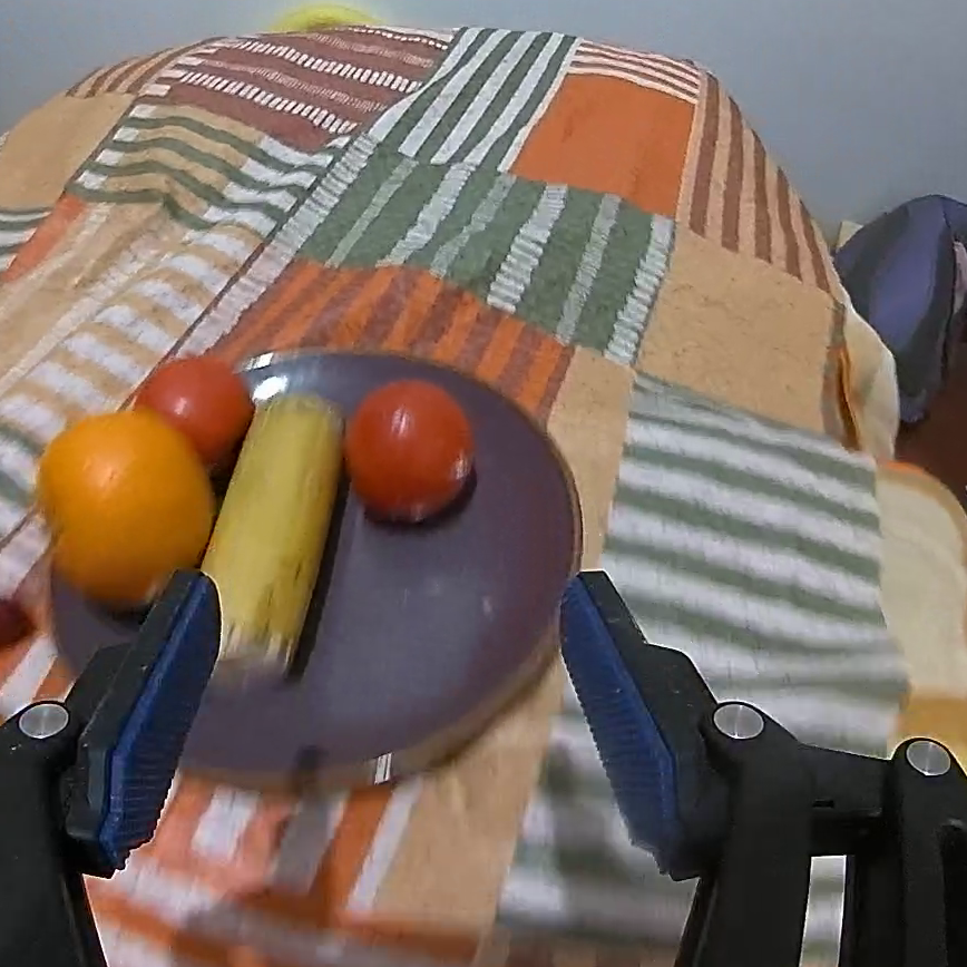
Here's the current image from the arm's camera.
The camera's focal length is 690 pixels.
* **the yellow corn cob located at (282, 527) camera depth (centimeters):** 22.0
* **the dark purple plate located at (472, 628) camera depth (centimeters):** 21.1
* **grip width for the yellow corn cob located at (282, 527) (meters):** 0.037
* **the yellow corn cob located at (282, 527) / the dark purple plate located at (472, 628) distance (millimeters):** 69
